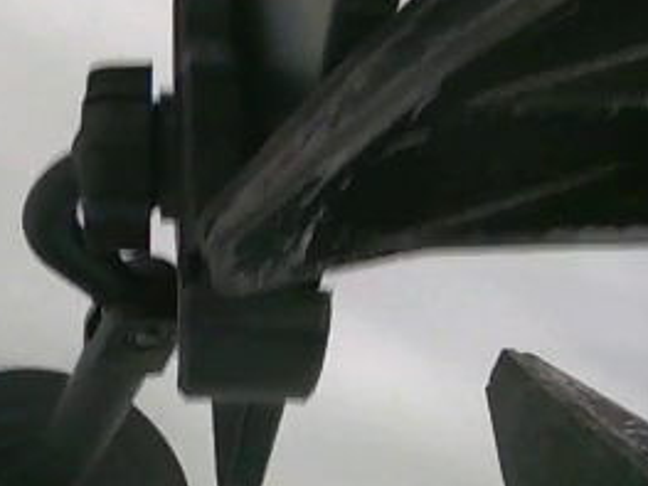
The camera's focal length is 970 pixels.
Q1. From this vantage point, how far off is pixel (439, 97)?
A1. 11.4 centimetres

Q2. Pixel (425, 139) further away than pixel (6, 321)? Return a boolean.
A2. false

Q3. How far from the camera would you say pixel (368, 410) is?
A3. 40.4 centimetres

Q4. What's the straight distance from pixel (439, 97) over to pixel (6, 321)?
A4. 28.4 centimetres

